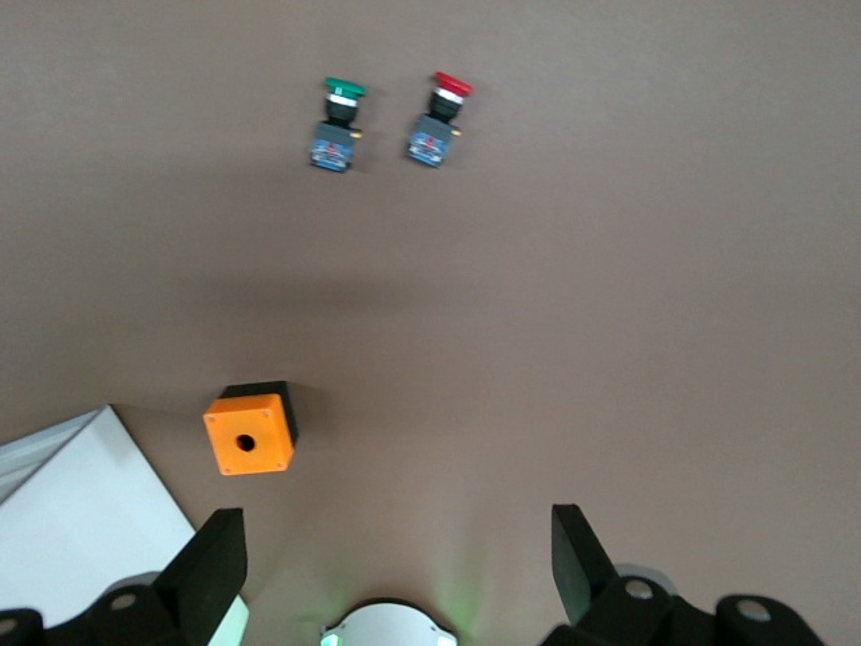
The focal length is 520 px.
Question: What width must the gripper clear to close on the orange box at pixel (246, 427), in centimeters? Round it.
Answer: It measures about 8 cm.

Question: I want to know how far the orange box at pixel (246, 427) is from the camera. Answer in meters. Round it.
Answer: Roughly 0.55 m from the viewpoint.

